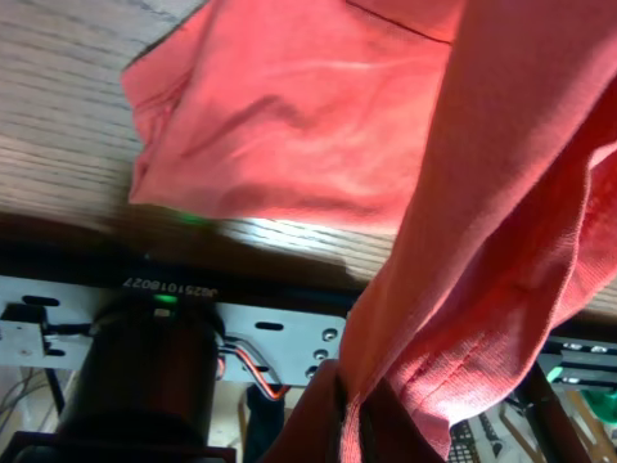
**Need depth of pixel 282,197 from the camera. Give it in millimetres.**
Depth: 207 mm.

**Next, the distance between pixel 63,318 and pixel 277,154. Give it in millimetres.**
Approximately 136 mm.

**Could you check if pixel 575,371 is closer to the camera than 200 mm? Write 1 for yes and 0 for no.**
0

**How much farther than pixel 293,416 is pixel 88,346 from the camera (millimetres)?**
Depth difference is 144 mm.

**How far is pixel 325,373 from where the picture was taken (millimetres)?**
83 mm, roughly.

